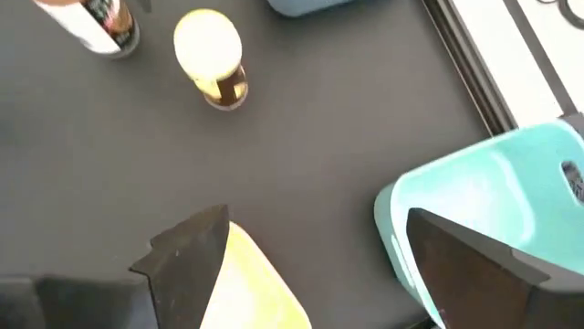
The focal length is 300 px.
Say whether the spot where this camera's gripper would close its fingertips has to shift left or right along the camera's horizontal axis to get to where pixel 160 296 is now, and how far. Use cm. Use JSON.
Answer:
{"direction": "left", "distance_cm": 3.8}

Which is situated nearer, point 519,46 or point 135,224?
point 135,224

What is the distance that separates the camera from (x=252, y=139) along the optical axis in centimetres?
32.4

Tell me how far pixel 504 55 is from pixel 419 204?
0.703ft

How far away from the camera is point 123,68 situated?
1.044ft

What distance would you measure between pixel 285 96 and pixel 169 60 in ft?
0.439

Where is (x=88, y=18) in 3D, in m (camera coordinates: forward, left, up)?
(0.249, 0.174, 0.125)

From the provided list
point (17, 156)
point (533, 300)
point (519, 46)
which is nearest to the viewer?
point (533, 300)

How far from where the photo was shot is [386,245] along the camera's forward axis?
310mm

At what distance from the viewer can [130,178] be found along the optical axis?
0.999ft

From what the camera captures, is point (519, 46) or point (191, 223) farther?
point (519, 46)

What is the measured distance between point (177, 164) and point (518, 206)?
39.0cm

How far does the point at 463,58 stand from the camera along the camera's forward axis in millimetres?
353

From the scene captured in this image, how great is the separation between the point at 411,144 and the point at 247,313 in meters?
0.257

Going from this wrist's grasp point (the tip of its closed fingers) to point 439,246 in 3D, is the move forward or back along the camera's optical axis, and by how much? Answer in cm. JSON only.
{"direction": "back", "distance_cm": 2.3}

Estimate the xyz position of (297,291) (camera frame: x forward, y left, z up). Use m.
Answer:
(0.307, -0.004, -0.130)

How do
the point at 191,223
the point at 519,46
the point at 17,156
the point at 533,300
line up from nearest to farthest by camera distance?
1. the point at 533,300
2. the point at 191,223
3. the point at 17,156
4. the point at 519,46

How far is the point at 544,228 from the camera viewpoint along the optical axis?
0.322 metres

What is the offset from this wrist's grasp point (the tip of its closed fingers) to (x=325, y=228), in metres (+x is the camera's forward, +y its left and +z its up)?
(0.210, -0.024, -0.049)

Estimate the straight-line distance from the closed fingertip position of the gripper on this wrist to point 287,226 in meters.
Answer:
0.212

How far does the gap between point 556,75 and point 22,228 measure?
2.044 feet

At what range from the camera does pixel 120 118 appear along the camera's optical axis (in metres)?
0.311

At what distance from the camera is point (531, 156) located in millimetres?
318

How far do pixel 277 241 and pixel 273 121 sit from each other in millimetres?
131

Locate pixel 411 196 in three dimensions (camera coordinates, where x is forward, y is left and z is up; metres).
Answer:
(0.330, -0.132, -0.035)

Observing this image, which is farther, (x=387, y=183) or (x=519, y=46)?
(x=519, y=46)

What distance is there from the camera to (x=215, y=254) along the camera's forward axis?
0.090 m
